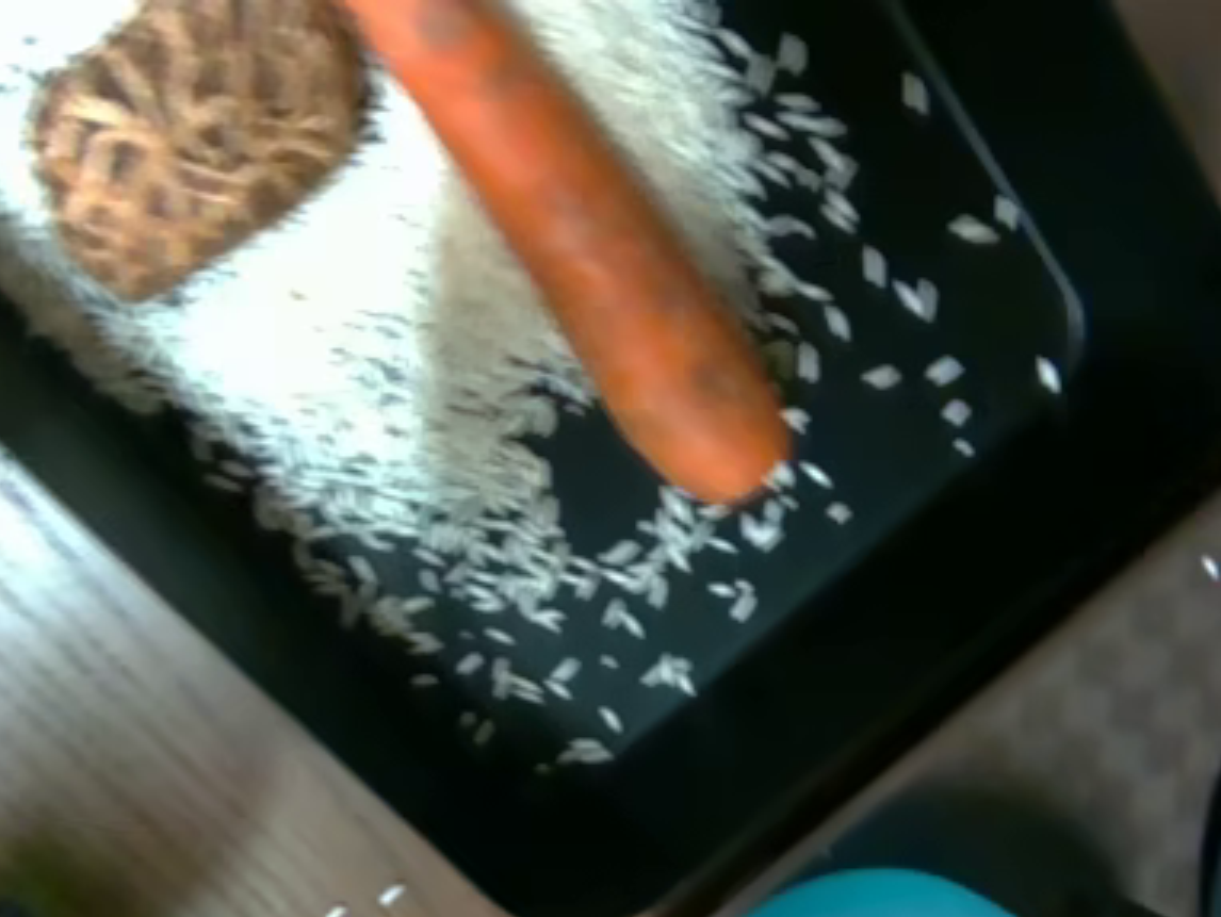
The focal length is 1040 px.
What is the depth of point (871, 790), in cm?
24.2
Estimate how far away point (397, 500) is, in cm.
21.6
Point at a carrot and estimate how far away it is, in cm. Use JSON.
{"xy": [663, 346], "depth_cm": 18.6}
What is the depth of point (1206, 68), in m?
0.22
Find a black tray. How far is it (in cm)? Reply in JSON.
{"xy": [909, 602], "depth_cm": 22.3}
